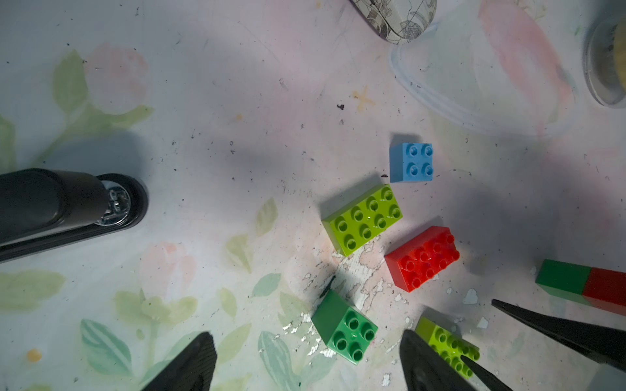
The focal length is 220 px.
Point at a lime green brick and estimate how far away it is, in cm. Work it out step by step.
Location: (353, 225)
Edges: (331, 240), (395, 199)
Span in pixels = sqrt((395 - 331)^2 + (240 - 199)^2) = 76 px
Actual span ≈ 6.7 cm
Distance from the camera = focal length * actual span / span in pixels = 220 * 6.7 / 76 = 19.4 cm
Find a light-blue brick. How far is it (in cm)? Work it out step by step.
Location: (409, 156)
Edges: (390, 163), (432, 162)
Span in pixels = sqrt((432 - 390)^2 + (163 - 162)^2) = 42 px
Actual span ≈ 3.7 cm
Distance from the camera = focal length * actual span / span in pixels = 220 * 3.7 / 42 = 19.4 cm
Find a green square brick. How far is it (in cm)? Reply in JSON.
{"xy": [346, 330], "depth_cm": 16.4}
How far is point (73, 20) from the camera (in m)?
0.149
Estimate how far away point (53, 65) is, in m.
0.147
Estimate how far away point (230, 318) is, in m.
0.179
